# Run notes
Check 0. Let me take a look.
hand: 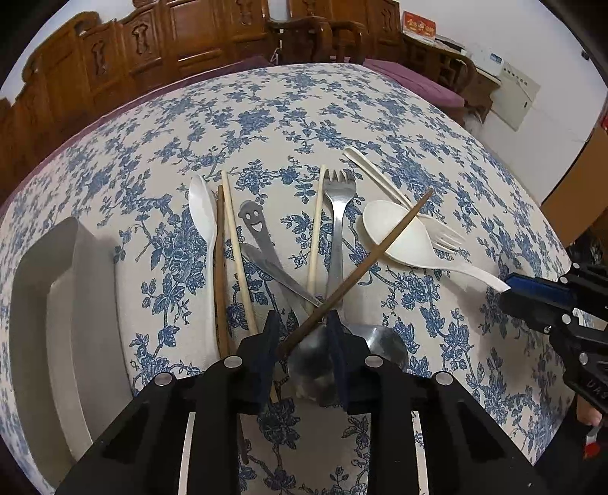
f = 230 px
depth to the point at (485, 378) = 12.1 cm
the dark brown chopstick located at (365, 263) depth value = 15.9 cm
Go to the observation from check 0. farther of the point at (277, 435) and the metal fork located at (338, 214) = The metal fork located at (338, 214)
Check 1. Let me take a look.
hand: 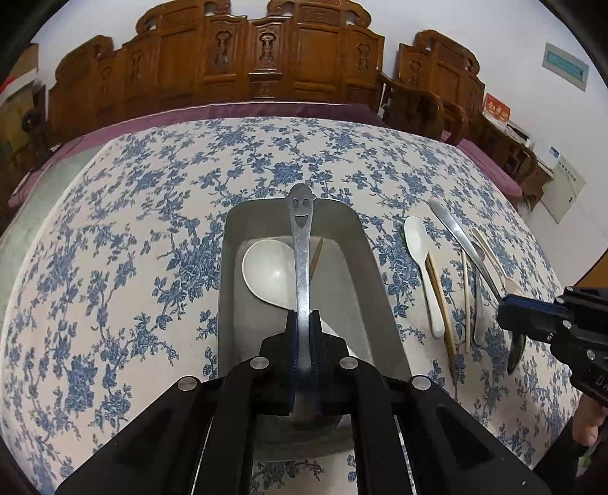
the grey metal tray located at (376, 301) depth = 18.9 cm
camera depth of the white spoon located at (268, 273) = 20.0 cm
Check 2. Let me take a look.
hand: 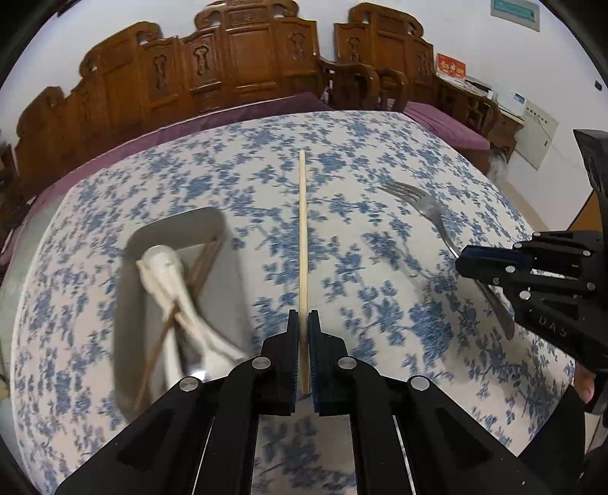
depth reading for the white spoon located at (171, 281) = 21.0 cm
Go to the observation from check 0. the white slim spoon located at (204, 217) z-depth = 17.0 cm
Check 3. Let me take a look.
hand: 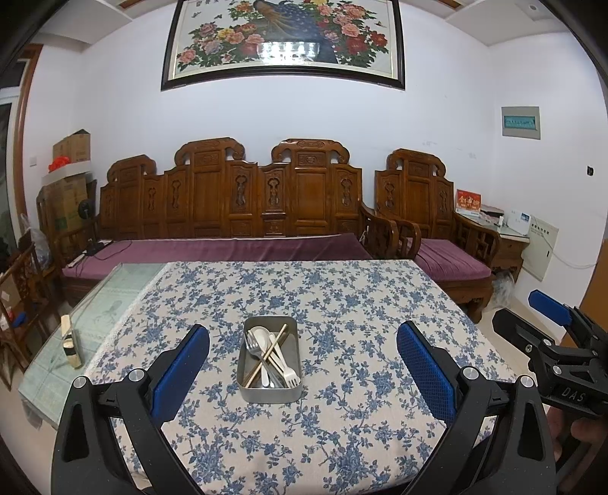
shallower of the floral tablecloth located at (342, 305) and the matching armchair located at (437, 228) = The floral tablecloth
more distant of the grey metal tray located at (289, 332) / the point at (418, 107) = The point at (418, 107)
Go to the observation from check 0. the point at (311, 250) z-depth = 16.8 cm
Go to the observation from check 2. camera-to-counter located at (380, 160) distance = 39.2 cm
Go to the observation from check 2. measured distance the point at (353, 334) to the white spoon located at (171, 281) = 18.7 cm
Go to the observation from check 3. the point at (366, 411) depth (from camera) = 36.2 cm
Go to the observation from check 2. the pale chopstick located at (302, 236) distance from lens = 15.8 cm
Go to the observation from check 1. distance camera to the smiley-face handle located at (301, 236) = 15.0 cm
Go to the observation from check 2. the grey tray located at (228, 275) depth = 24.5 cm
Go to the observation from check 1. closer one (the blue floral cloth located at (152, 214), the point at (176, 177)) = The blue floral cloth located at (152, 214)
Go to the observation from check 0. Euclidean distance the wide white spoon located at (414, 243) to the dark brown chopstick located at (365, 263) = 4.7 cm
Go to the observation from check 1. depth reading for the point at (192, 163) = 34.0 cm
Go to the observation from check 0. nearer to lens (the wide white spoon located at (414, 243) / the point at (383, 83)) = The wide white spoon located at (414, 243)
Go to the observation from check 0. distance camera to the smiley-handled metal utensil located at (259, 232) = 17.4 cm
